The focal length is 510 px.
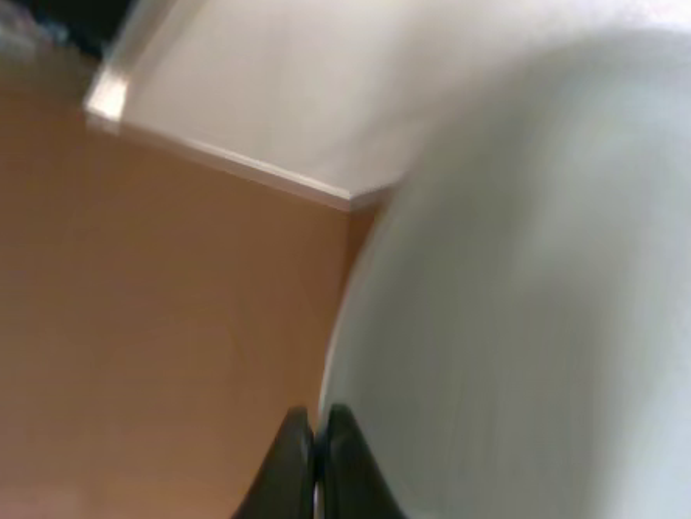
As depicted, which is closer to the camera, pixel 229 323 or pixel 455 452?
pixel 455 452

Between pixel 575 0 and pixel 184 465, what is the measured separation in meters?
0.588

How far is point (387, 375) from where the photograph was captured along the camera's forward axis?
106 millimetres

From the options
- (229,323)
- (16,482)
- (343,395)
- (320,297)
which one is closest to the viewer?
(343,395)

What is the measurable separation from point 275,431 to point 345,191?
34.9 cm

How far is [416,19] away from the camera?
1.214 ft

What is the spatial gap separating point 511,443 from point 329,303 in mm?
618

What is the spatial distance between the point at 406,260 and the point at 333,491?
0.179 ft

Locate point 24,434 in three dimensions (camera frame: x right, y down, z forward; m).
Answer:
(-0.320, 0.174, 0.488)

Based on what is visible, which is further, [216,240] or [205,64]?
[216,240]

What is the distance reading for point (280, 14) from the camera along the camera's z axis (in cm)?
37.6

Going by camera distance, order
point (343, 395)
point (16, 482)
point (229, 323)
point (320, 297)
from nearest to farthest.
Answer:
point (343, 395) < point (16, 482) < point (229, 323) < point (320, 297)

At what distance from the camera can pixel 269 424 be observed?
650 mm

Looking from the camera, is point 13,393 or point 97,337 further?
point 97,337

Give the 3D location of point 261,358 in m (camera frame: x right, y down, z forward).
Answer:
(-0.109, 0.128, 0.653)

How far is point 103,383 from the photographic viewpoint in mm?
536

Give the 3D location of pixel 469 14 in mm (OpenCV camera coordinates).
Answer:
(89, -175, 361)

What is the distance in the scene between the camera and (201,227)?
619mm

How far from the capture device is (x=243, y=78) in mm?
464

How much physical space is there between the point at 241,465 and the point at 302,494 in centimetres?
61.5

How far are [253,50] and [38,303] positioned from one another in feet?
1.106

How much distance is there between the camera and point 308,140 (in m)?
0.586

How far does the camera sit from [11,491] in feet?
1.566
